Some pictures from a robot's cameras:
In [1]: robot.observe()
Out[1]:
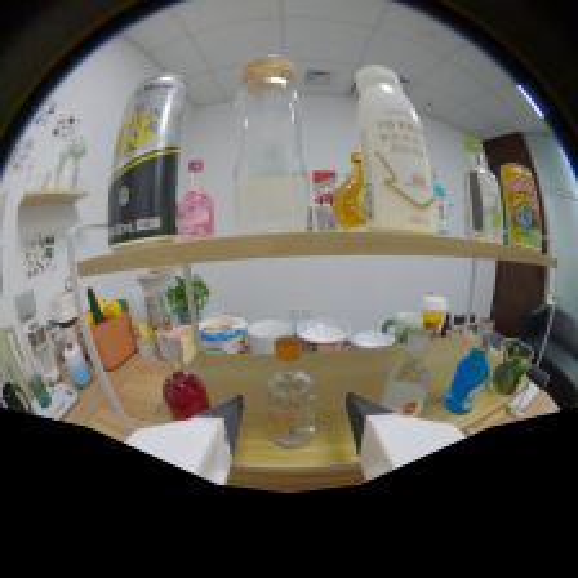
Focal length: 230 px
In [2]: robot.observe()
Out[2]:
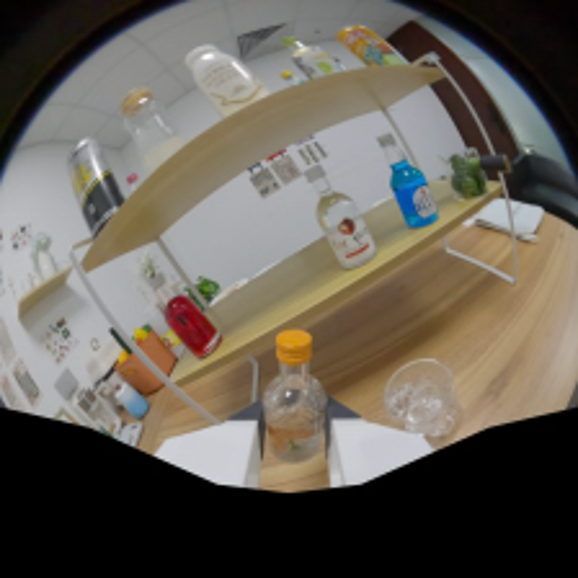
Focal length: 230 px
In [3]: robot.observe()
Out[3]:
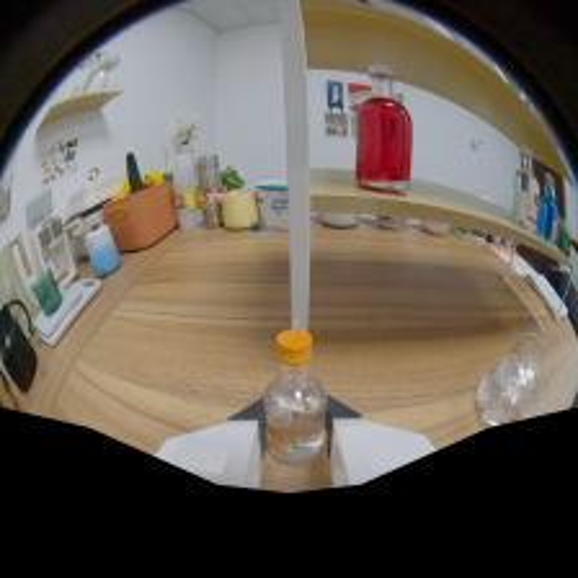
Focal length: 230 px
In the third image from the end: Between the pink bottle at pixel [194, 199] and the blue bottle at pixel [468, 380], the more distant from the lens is the pink bottle.
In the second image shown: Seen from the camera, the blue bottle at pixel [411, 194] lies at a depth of 6.9 inches.
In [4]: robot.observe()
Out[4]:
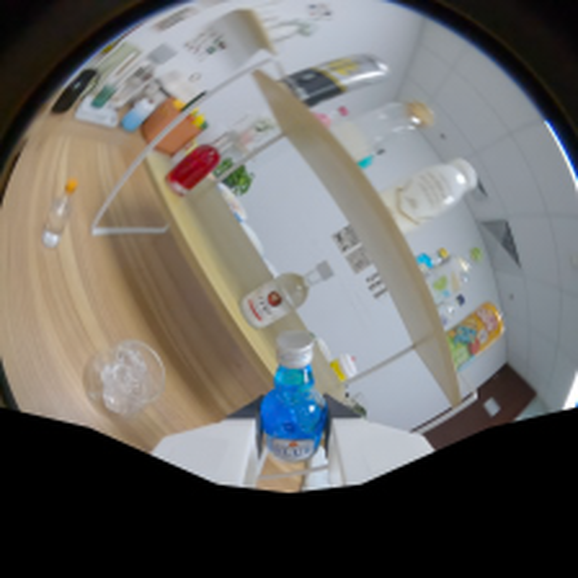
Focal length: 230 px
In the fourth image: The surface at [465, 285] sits 71.1 inches from the camera.
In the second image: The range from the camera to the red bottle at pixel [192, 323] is 8.3 inches.
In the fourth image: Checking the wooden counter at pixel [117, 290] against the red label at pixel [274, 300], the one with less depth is the red label.
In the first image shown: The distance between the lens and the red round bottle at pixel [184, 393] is 5.7 inches.
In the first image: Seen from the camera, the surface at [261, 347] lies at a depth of 21.1 inches.
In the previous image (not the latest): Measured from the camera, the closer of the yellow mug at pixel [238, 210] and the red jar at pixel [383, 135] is the red jar.
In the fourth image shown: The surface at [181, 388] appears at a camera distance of 11.0 inches.
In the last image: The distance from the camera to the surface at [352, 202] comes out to 9.2 inches.
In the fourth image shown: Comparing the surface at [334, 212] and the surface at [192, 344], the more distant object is the surface at [334, 212].
